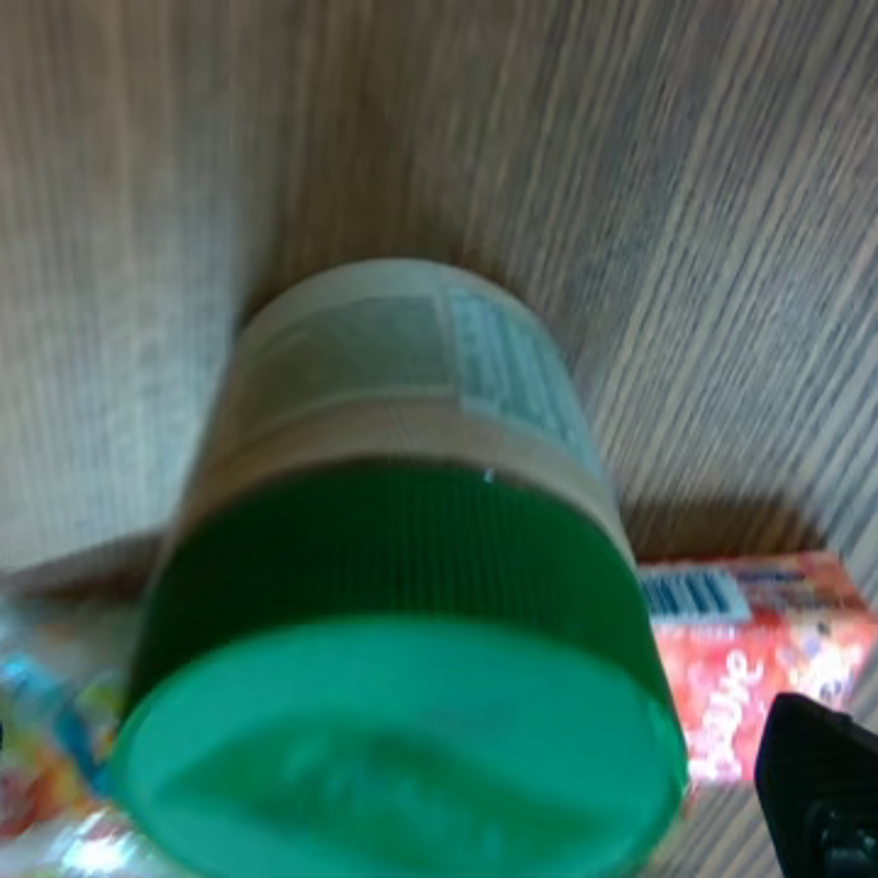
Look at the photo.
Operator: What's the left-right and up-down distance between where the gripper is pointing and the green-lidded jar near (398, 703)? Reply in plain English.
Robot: Approximately 0.2 cm right and 1.5 cm up.
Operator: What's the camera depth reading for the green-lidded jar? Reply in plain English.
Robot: It's roughly 7.8 cm from the lens.
